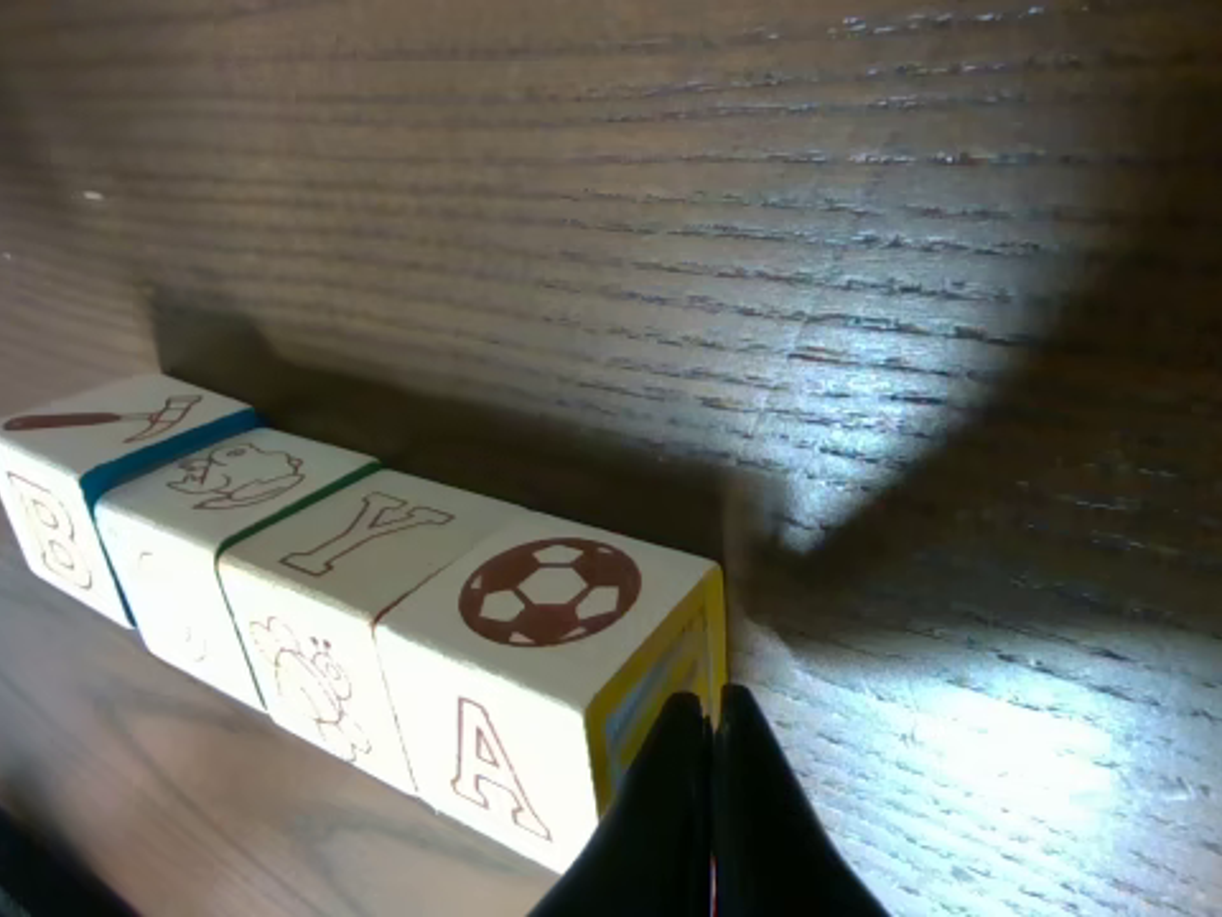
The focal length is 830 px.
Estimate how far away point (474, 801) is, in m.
0.095
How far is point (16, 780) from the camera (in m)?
0.379
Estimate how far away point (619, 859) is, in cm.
6.1
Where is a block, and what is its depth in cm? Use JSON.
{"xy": [67, 449], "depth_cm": 12.2}
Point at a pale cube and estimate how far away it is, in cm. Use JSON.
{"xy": [546, 640], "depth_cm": 8.8}
